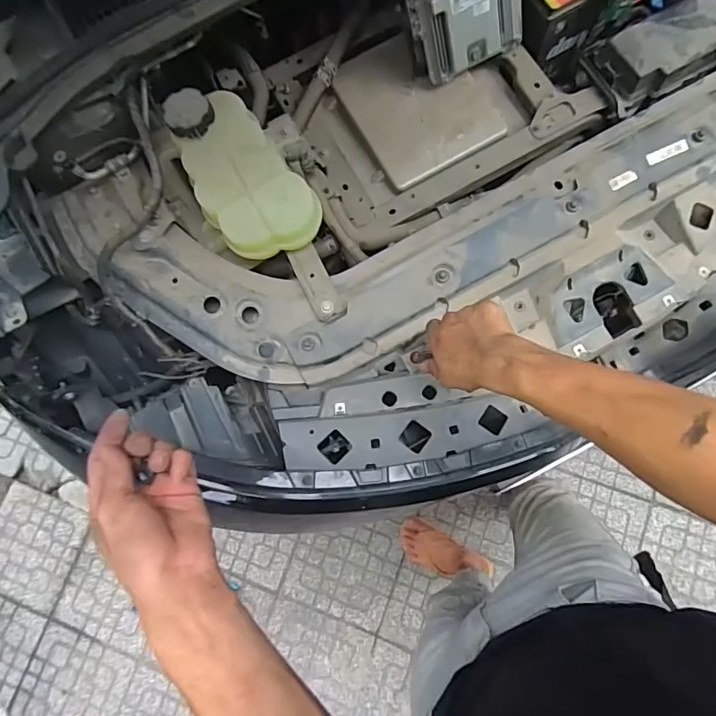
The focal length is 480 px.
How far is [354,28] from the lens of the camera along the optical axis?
824 millimetres

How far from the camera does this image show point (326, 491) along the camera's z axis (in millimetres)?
683

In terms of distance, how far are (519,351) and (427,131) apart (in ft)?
1.764

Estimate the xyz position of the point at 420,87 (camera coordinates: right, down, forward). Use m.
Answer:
(0.109, -0.467, 0.812)

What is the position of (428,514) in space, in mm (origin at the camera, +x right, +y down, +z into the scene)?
(204, 445, 1365)

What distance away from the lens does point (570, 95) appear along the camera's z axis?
2.546 feet

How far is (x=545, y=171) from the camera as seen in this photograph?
2.178 feet

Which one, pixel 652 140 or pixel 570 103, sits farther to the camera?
pixel 570 103

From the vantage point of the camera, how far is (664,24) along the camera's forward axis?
0.709 meters

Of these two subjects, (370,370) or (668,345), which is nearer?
(370,370)

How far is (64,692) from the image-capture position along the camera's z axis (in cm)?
135.0

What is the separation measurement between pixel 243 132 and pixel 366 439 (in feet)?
1.539

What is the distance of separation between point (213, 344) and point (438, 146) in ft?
1.640

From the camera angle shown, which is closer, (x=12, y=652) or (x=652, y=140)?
(x=652, y=140)

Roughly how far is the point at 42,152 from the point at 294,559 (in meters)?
1.136

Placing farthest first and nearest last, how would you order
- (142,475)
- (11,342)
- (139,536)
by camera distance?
(11,342), (142,475), (139,536)

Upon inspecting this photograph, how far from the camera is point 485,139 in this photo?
2.603 feet

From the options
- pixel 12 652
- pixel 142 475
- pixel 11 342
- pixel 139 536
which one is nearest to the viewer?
pixel 139 536

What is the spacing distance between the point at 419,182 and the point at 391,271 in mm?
231

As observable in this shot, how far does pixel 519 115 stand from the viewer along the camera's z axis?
0.820m

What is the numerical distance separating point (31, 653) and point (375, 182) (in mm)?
1550

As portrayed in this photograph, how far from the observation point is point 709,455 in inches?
11.62

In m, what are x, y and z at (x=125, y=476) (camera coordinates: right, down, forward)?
(-0.186, 0.095, 0.394)
